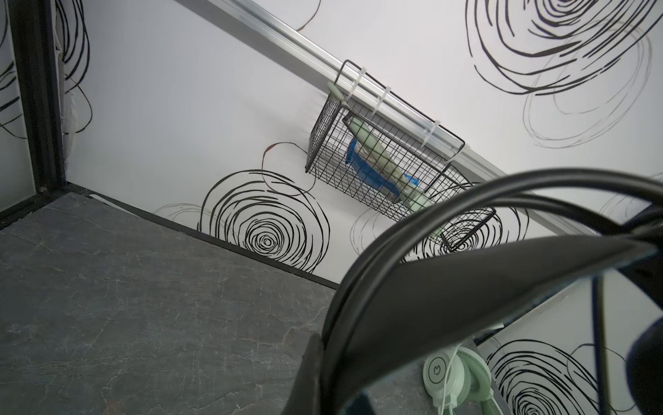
Q: In this picture, how far from the camera is the mint-green headphones at (456,377)? Roughly is fine. Tell me briefly.
A: About 0.47 m.
Q: Can you see whether pixel (106,255) or the headband at (482,368) is farther from the camera? Tell me briefly.
A: The headband at (482,368) is further away.
Q: Which is closest to the camera between pixel (303,200) and pixel (489,47)? Tell me briefly.
A: pixel (489,47)
